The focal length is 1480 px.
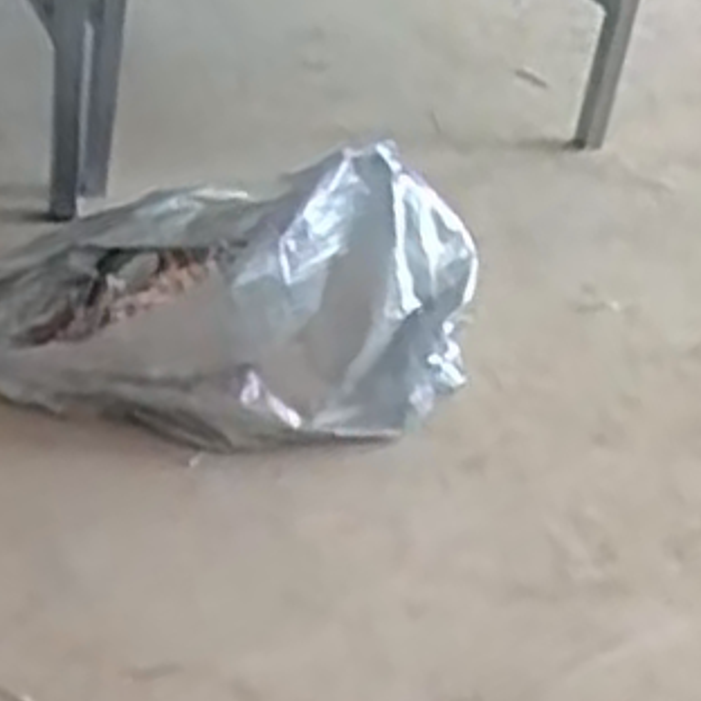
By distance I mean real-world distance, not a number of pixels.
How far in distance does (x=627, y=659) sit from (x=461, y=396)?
335 millimetres

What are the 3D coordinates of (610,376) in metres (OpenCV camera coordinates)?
(0.285, 0.026, 1.685)

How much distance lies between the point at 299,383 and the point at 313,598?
23.6cm

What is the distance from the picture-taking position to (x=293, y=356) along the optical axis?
147.0cm

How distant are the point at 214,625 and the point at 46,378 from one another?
1.074 feet

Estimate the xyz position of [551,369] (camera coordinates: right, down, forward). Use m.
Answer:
(0.216, 0.019, 1.643)

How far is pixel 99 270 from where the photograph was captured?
156.4 centimetres

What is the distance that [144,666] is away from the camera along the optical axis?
4.125 feet

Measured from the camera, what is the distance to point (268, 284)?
1.421 metres

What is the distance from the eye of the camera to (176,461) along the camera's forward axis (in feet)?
4.725

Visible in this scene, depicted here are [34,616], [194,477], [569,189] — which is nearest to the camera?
[34,616]

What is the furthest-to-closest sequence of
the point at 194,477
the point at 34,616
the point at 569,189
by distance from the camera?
the point at 569,189 > the point at 194,477 > the point at 34,616

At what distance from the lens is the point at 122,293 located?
1.556 m

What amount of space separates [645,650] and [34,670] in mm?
536

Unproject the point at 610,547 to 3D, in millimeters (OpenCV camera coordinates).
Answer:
(243, 184, 1455)

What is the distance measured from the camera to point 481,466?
1.515m

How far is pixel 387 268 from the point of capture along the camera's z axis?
1.512 meters

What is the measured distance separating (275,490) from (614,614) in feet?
1.072

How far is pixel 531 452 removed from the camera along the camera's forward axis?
1534mm

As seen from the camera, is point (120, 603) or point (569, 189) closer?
point (120, 603)

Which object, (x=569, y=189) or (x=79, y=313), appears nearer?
(x=79, y=313)

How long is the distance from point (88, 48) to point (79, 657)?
755 millimetres

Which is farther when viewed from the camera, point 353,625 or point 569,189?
point 569,189
